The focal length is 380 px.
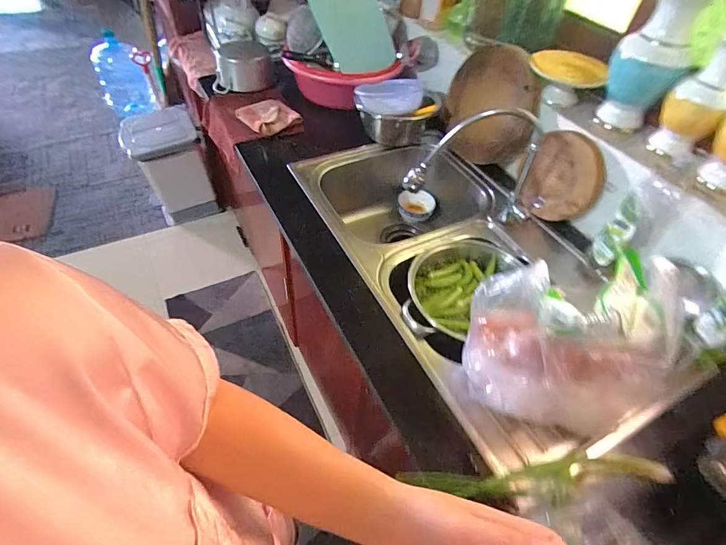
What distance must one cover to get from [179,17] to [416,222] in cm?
125.9

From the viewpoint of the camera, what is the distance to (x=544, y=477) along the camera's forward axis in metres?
0.535

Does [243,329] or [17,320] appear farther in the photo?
[243,329]

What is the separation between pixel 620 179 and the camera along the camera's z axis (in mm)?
763

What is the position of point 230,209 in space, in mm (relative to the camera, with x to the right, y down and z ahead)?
(-708, -338, 2046)

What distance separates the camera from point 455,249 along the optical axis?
85.1cm

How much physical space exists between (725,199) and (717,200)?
1.1cm

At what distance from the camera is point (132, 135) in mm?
1745

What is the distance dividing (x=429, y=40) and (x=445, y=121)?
29.9 cm

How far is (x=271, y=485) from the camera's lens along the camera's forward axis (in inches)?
13.05

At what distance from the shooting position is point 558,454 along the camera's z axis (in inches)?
23.14

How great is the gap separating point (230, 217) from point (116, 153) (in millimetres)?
1023

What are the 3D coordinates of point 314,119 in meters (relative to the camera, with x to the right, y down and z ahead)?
(-0.165, -0.528, 1.322)

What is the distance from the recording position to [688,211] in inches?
26.71

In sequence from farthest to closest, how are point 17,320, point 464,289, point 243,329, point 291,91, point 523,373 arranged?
point 243,329 → point 291,91 → point 464,289 → point 523,373 → point 17,320

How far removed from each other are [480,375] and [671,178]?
1.616 feet

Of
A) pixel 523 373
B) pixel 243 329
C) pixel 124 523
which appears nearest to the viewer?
pixel 124 523

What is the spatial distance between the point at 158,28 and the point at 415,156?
1.842 metres

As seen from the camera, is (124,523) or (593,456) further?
(593,456)

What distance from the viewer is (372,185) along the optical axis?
1.218m

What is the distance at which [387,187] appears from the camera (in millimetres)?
1210

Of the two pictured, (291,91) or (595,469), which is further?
(291,91)

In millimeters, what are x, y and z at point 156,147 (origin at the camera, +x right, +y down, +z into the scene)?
(-930, -562, 1728)
